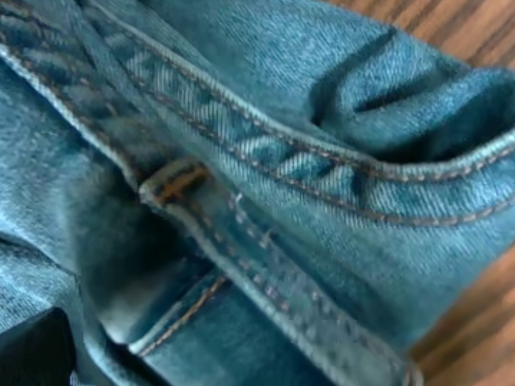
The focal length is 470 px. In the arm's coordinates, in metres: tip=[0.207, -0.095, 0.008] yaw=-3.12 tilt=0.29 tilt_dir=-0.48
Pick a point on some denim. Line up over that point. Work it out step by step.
Denim: pixel (314, 228)
Where the gripper would land: (307, 334)
Offset right in the picture ≈ 0.002 m
Offset up in the picture ≈ 0.024 m
Picture right, in the arm's axes = (cos(yaw), sin(yaw)) = (cos(-3.12), sin(-3.12)) = (-1.000, -0.022)
Picture up, in the arm's axes = (-sin(yaw), cos(yaw)) = (0.022, -1.000)
Move = offset right × picture right + offset up × picture up = 0.002 × (-1.000, -0.022) + 0.024 × (0.022, -1.000) = (-0.001, -0.024) m
Goal = tip + move = (0.207, -0.095) + (-0.001, -0.024) = (0.206, -0.119) m
Distance to move = √((-0.001)² + (-0.024)²) = 0.024 m
Lined up to begin with (within 0.02 m)? 0.024 ≥ 0.02, so no
